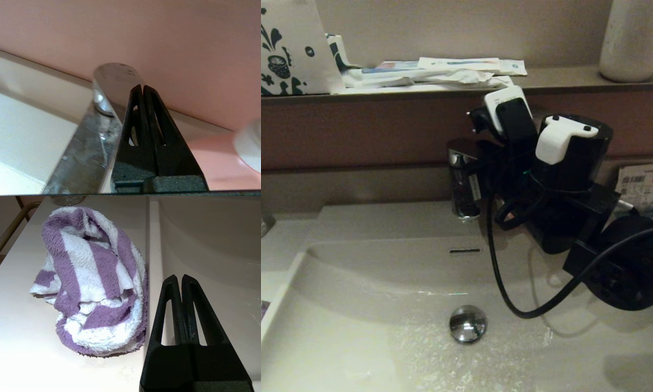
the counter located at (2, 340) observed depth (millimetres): 255
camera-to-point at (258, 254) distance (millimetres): 381
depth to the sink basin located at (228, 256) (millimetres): 380
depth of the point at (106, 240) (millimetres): 267
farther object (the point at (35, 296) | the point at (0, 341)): point at (35, 296)
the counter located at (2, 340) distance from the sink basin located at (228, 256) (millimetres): 372
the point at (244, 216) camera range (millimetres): 340
